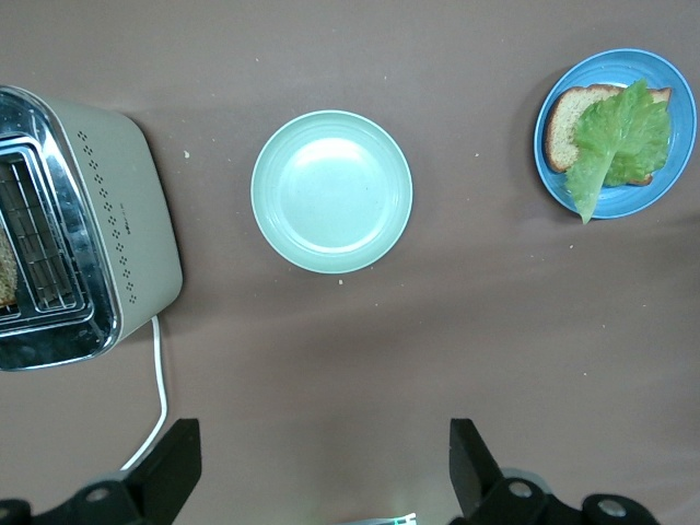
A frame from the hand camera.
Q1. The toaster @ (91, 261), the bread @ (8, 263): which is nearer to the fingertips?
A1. The toaster

